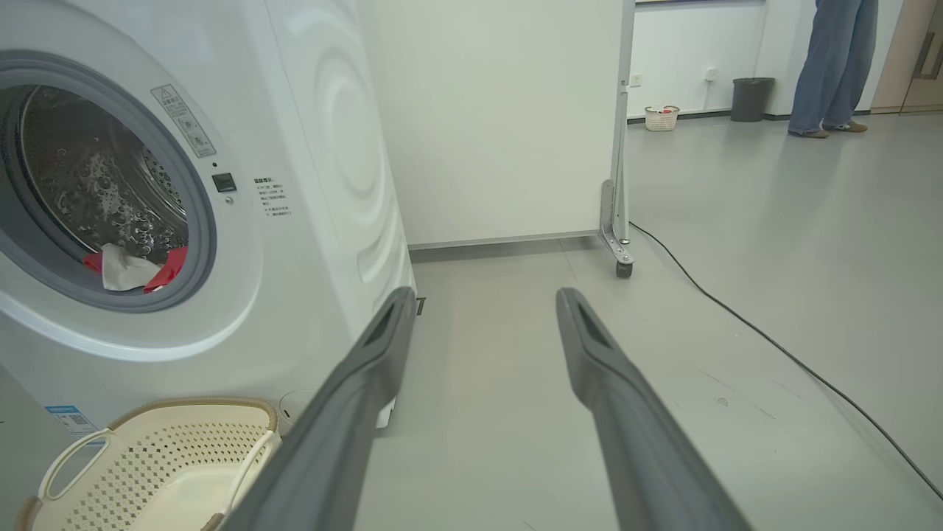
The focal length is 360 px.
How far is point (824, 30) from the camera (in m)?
1.980
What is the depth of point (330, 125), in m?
0.536
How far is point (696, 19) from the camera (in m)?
2.808
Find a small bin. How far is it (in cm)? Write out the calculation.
Pixel: (751, 99)
Endpoints: (732, 97), (767, 100)
Span in pixels = sqrt((767 - 732)^2 + (100 - 97)^2) = 35 px
Physical span ≈ 27.0 cm
Distance from the camera = focal length * physical span / span in pixels = 360 * 27.0 / 35 = 277.7 cm
